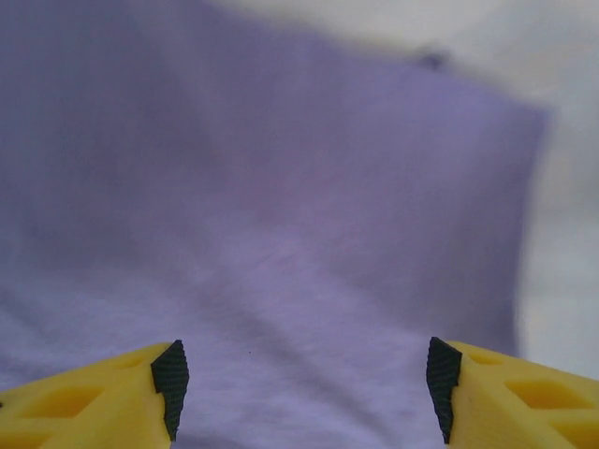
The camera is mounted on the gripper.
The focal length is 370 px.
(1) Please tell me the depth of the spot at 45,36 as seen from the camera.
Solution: About 13.1cm from the camera.
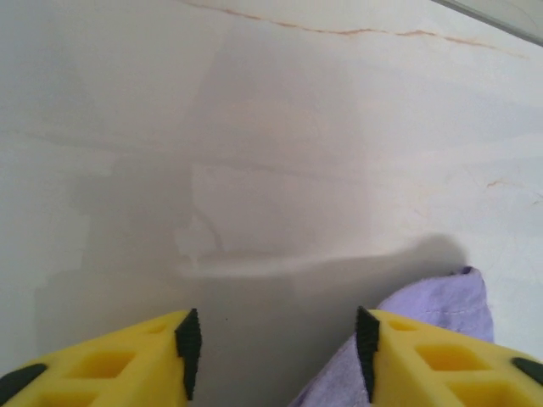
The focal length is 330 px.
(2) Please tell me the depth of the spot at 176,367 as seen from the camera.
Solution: About 7.5cm from the camera.
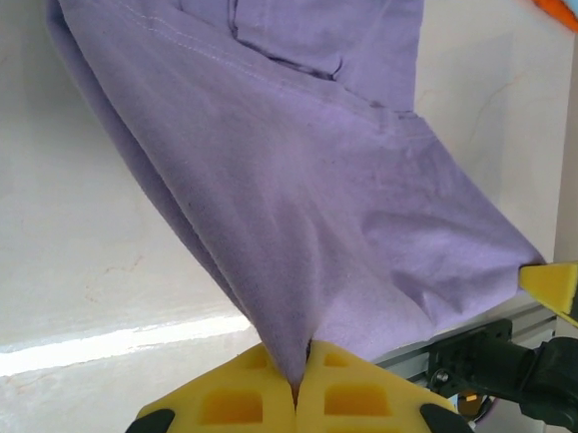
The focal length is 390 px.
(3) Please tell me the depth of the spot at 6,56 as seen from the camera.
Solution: About 18.5cm from the camera.
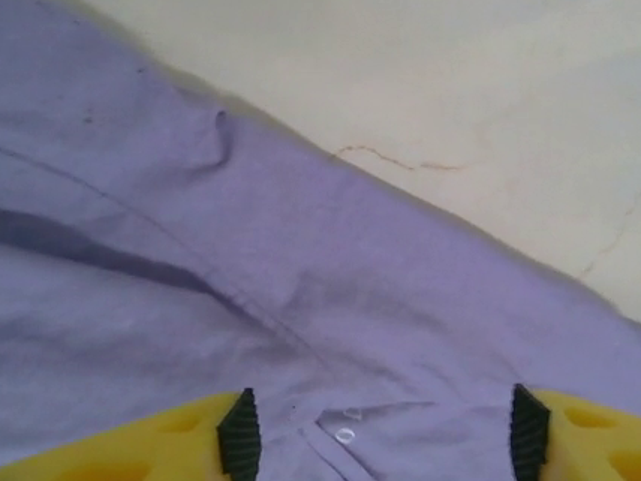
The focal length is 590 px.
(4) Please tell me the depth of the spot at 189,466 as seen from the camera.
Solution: About 7.1cm from the camera.
